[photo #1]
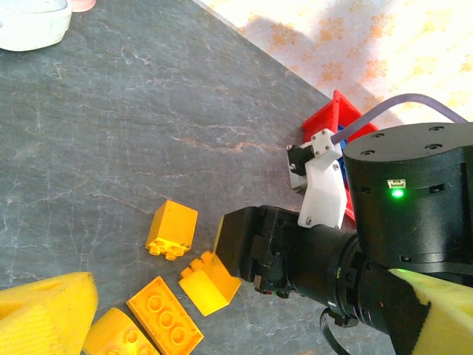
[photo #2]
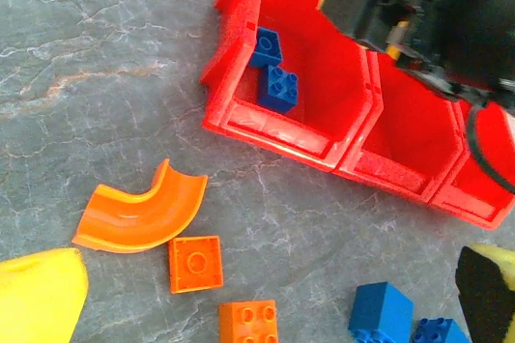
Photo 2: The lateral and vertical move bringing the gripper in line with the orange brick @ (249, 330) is 1.1 cm left and 14.2 cm down.
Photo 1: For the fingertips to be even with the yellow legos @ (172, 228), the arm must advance 13.9 cm.
